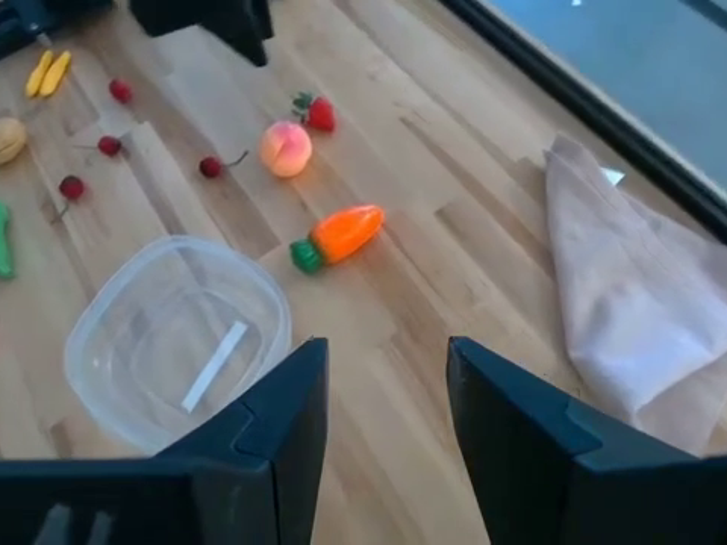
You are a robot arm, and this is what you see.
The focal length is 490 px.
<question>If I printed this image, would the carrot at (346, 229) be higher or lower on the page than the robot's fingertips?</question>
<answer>The carrot at (346, 229) is higher in the image.</answer>
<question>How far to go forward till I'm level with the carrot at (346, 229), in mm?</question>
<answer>Approximately 339 millimeters.</answer>
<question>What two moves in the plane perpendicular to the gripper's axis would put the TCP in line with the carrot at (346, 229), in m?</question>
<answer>You'd move 0.01 meters to the left and 0.06 meters down.</answer>
